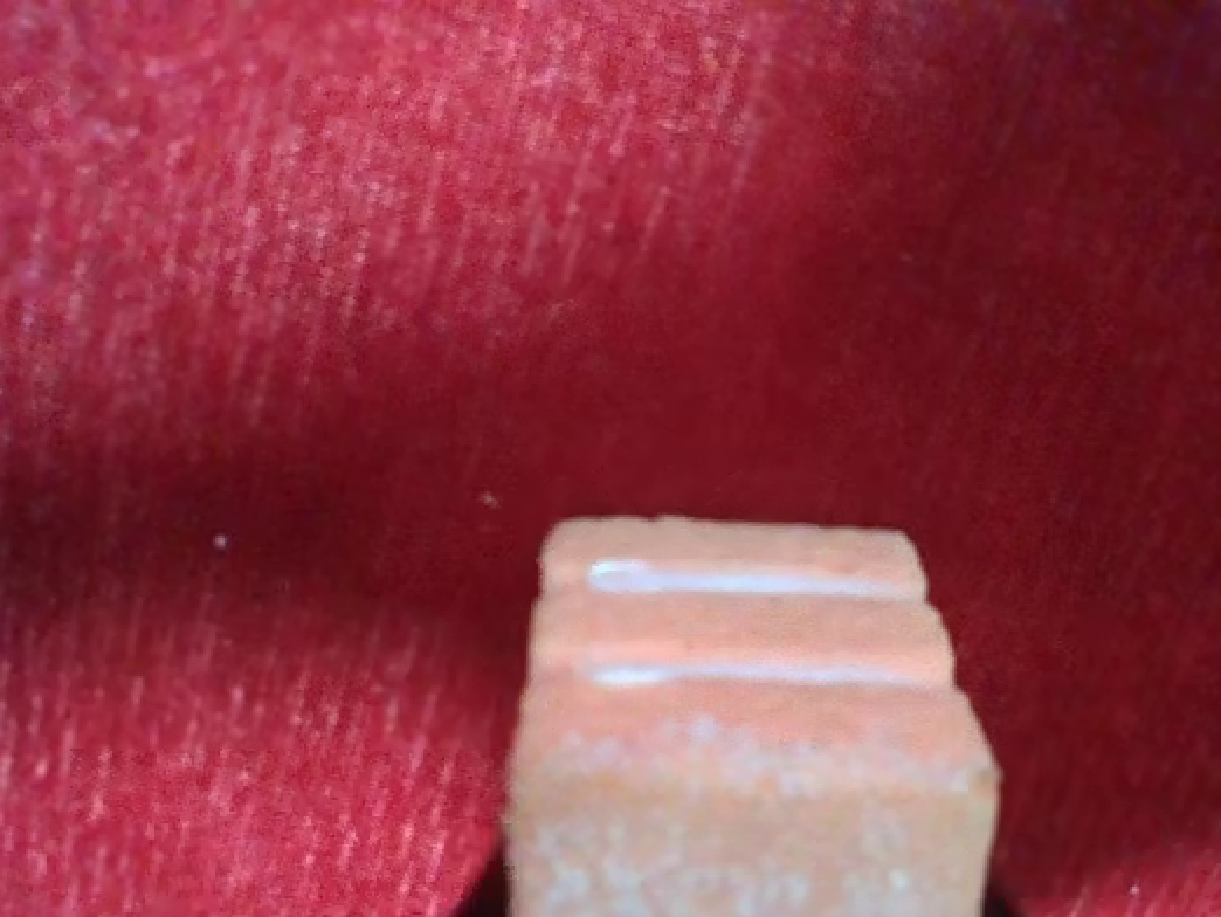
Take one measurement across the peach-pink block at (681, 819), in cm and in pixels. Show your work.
True size ~ 2.7 cm
Edge pixels: (506, 819), (995, 819)
Size in pixels = 995 - 506 = 489 px
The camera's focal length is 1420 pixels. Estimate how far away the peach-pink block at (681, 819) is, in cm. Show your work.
Depth = focal length * true size / size in pixels = 1420 * 2.7 / 489 = 7.8 cm
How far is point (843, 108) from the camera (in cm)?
9.8
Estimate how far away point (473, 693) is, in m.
0.117
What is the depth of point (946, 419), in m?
0.108
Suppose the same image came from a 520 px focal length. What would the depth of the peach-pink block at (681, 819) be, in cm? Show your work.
Depth = focal length * true size / size in pixels = 520 * 2.7 / 489 = 2.9 cm
